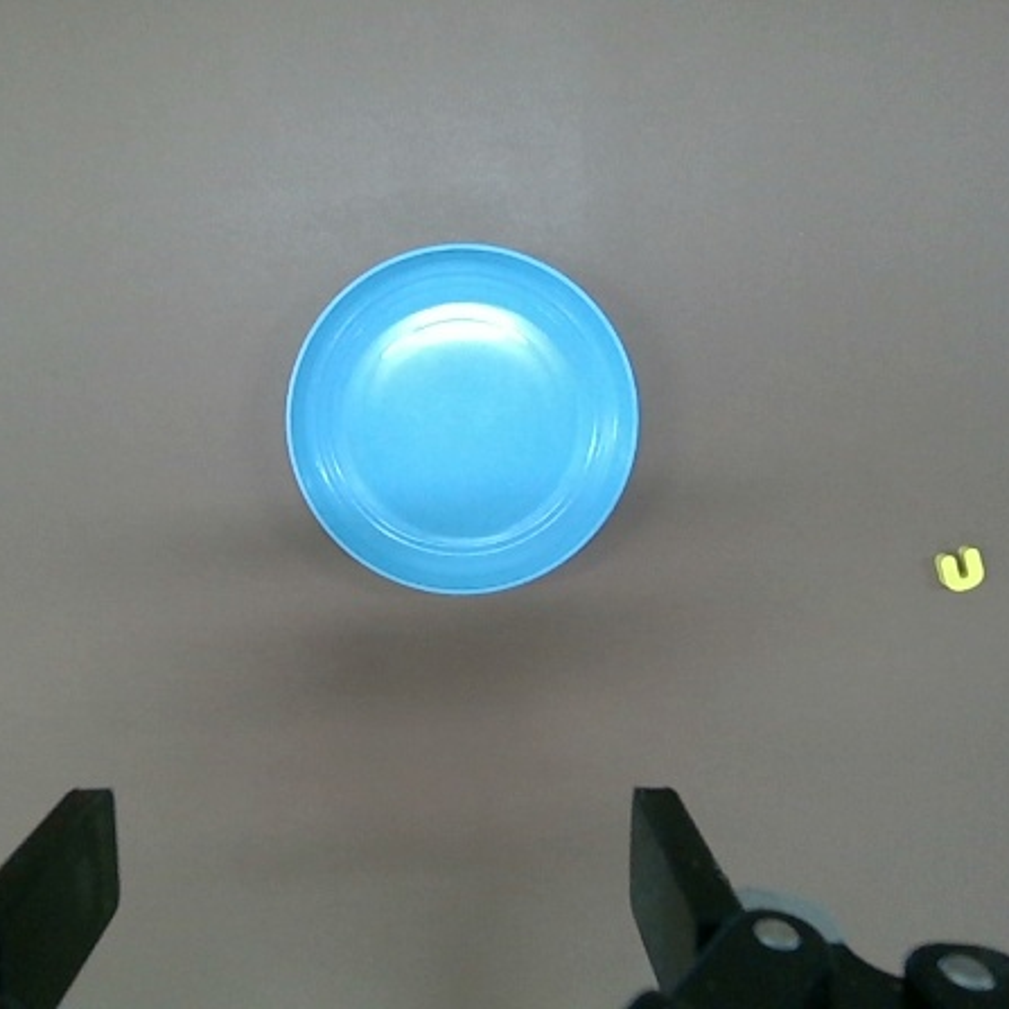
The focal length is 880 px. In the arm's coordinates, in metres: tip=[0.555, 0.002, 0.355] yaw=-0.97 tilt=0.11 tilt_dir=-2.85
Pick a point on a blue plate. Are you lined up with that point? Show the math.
Blue plate: at (461, 389)
Going straight down, the gripper lands at: (433, 468)
Gap right in the image: about 0.017 m
Gap up in the image: about 0.046 m
Image right, in the arm's axes = (cos(yaw), sin(yaw)) = (cos(-0.97), sin(-0.97)) = (0.565, -0.825)
Image up, in the arm's axes = (-sin(yaw), cos(yaw)) = (0.825, 0.565)
Move = gap right * image right + gap up * image up = 0.017 * (0.565, -0.825) + 0.046 * (0.825, 0.565) = (0.048, 0.012) m
Goal = tip + move = (0.555, 0.002) + (0.048, 0.012) = (0.603, 0.014) m
Distance to move = sqrt(0.048^2 + 0.012^2) = 0.049 m
Lined up (within 0.02 m)? 0.049 >= 0.02, so no
